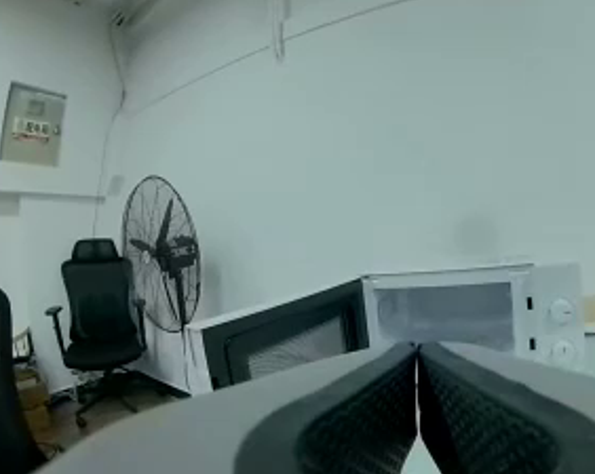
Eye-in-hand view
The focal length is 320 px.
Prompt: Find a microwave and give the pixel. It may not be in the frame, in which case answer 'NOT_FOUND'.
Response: 471,304

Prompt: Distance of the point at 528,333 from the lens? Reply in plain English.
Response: From the viewpoint of this photo, the point at 528,333 is 0.461 metres away.

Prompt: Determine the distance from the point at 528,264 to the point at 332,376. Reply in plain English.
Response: The point at 528,264 and the point at 332,376 sit about 0.523 metres from each other.

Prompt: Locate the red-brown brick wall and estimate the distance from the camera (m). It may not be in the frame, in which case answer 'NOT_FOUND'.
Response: NOT_FOUND

